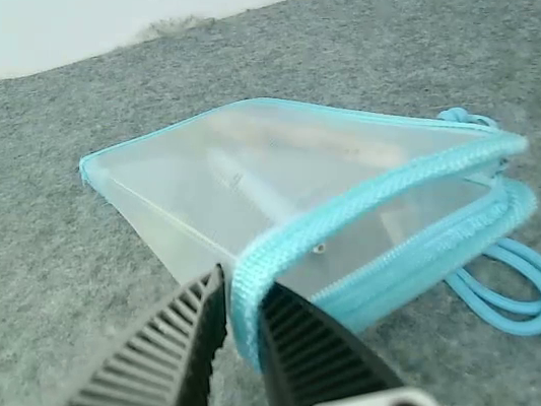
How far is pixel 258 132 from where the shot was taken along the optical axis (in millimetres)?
277

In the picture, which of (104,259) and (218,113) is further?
(218,113)

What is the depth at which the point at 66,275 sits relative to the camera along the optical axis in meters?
0.246

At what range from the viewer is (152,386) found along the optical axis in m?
0.083

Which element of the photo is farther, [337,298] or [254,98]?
[254,98]

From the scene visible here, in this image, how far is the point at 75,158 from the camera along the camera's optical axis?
312 mm

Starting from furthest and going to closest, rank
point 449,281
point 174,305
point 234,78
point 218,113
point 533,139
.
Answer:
point 234,78, point 218,113, point 533,139, point 449,281, point 174,305

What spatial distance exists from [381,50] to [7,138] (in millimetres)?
288

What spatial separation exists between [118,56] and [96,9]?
0.039 m

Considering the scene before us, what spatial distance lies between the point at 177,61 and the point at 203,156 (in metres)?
0.147

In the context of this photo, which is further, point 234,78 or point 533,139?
point 234,78

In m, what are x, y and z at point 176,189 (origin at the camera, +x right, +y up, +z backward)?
(-0.052, 0.008, -0.255)

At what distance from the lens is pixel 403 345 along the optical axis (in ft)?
0.651

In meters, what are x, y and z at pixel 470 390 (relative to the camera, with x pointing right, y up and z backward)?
(0.079, -0.074, -0.182)

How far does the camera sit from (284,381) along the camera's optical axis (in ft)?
0.288

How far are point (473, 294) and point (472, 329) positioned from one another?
0.016 metres

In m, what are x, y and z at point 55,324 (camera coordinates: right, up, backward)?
(-0.105, -0.059, -0.226)

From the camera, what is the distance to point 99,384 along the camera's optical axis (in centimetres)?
8.3

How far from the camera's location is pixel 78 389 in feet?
0.265

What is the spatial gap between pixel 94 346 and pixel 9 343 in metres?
0.044

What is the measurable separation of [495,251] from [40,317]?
225mm

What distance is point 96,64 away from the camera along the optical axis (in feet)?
1.293

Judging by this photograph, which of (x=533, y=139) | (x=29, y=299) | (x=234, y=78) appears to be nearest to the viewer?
(x=29, y=299)
